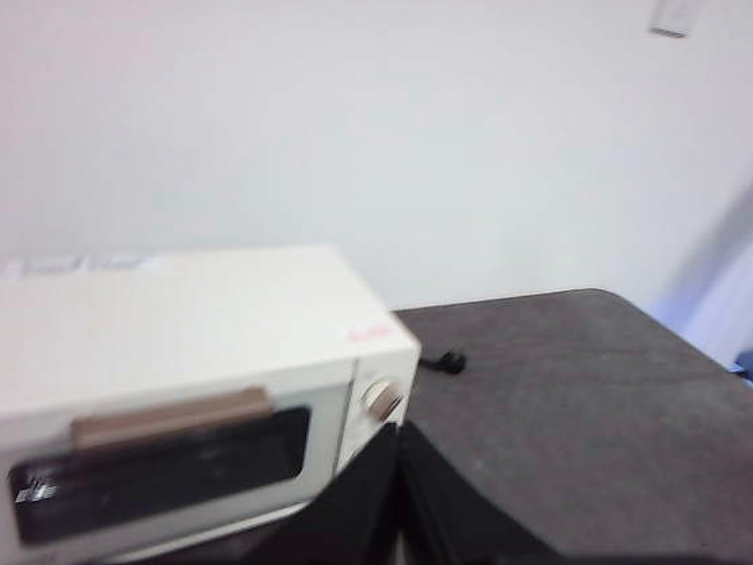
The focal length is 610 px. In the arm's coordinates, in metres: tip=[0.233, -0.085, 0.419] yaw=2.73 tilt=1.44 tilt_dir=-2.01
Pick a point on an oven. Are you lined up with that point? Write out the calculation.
Oven: at (162, 400)
Going straight down, the gripper lands: below the image
Error right in the image ≈ -0.137 m
Error up in the image ≈ 0.261 m
Image right, in the arm's axes = (cos(yaw), sin(yaw)) = (cos(2.73), sin(2.73)) = (-0.916, 0.400)
Image up, in the arm's axes = (-sin(yaw), cos(yaw)) = (-0.400, -0.916)
Move = error right × image right + error up × image up = -0.137 × (-0.916, 0.400) + 0.261 × (-0.400, -0.916) = (0.021, -0.294) m
Goal = tip + move = (0.233, -0.085) + (0.021, -0.294) = (0.254, -0.379) m
Length of the move = √(0.021² + (-0.294)²) = 0.295 m
Lined up (within 0.02 m)? 0.295 ≥ 0.02, so no
